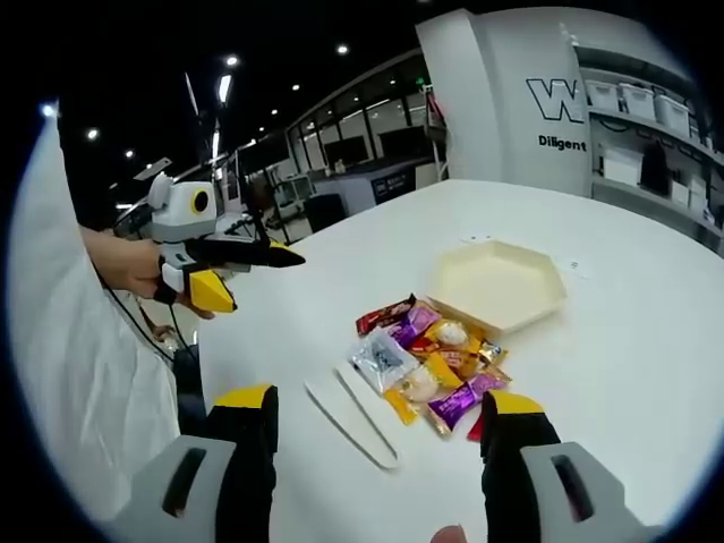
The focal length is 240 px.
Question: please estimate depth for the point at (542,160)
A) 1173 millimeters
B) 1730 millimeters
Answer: B

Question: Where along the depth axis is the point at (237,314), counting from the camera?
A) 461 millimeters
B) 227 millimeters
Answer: A

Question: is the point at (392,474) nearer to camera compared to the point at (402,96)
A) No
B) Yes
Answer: B

